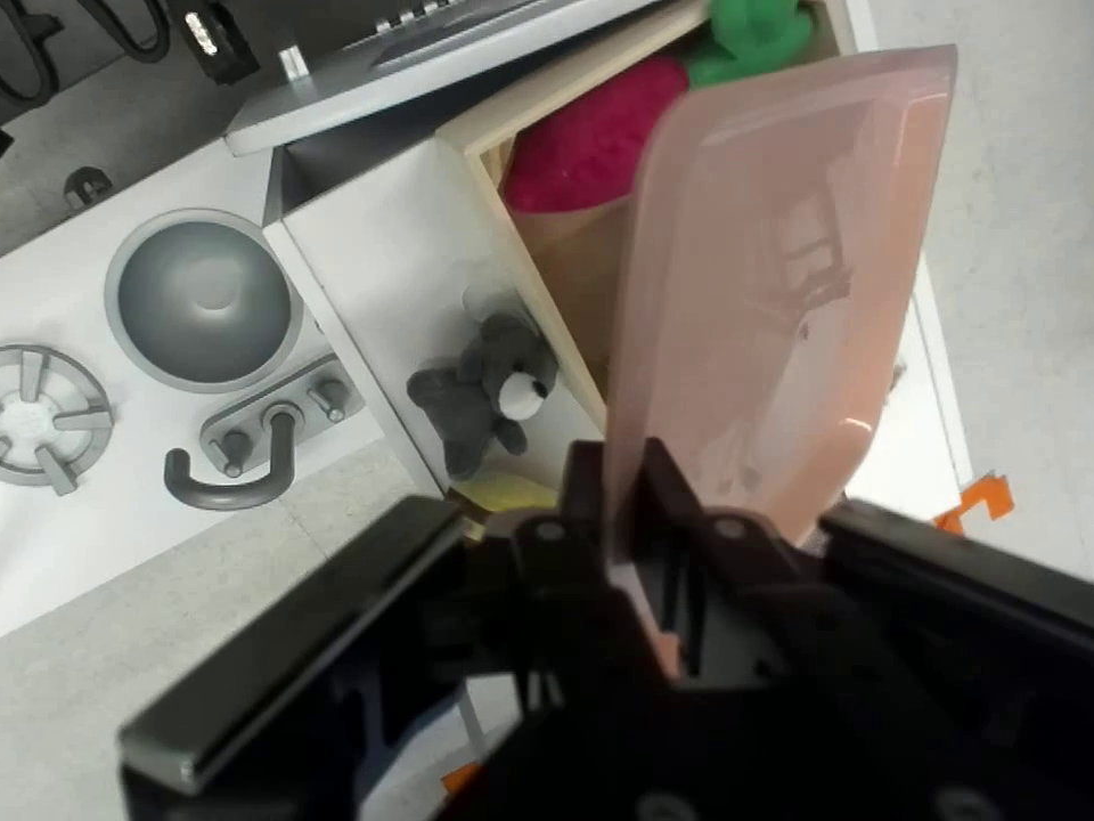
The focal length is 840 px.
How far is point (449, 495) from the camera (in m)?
0.38
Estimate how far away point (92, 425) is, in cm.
71.9
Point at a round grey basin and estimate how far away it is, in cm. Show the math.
Pixel: (204, 311)
Opposite edges: (150, 220), (247, 386)
Span in pixels = sqrt((247 - 150)^2 + (386 - 220)^2) = 192 px
Real span ≈ 15.8 cm
Distance from the camera = focal length * real span / span in pixels = 840 * 15.8 / 192 = 69.1 cm
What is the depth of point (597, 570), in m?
0.12
